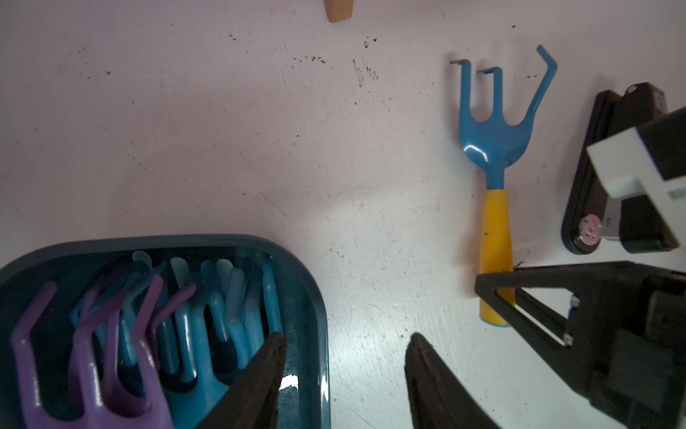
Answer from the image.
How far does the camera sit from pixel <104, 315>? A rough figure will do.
12 cm

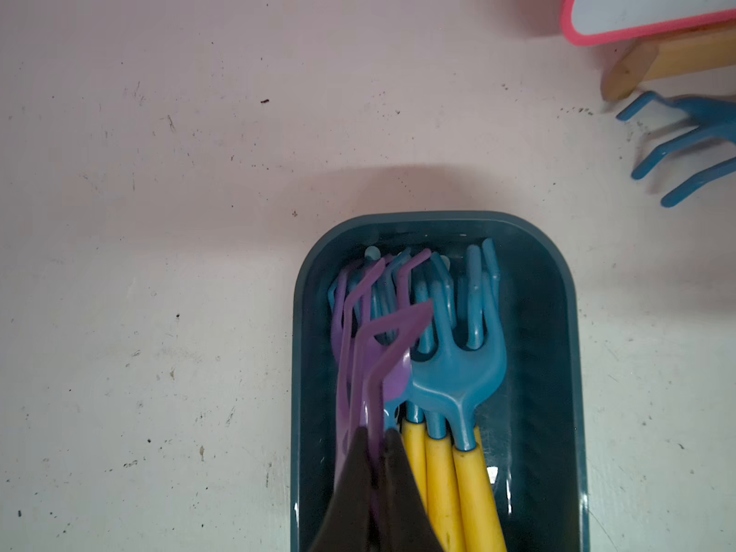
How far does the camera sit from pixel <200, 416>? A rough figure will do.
25 cm

